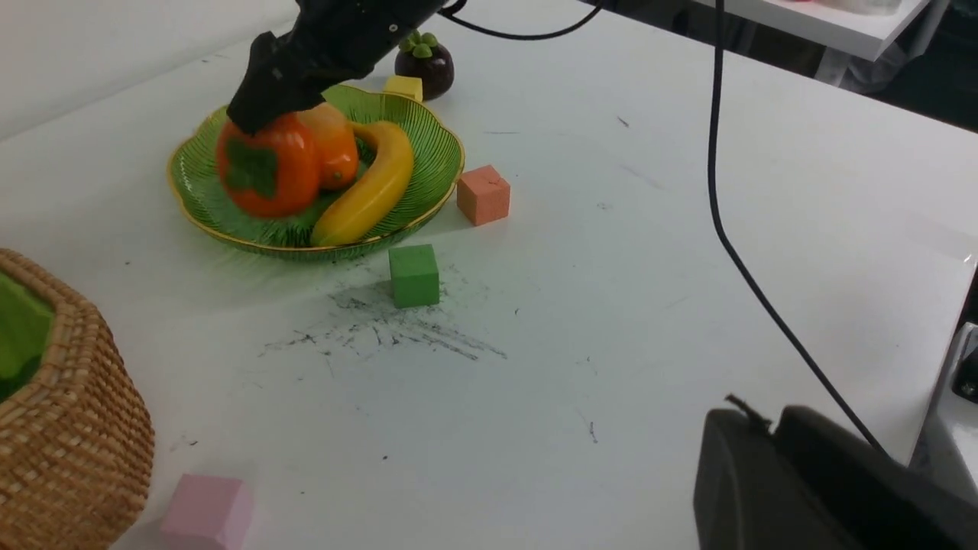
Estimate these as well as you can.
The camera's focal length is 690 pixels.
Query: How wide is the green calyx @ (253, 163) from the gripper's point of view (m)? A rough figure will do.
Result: 0.04 m.
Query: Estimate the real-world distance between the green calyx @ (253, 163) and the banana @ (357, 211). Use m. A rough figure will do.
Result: 0.09 m.
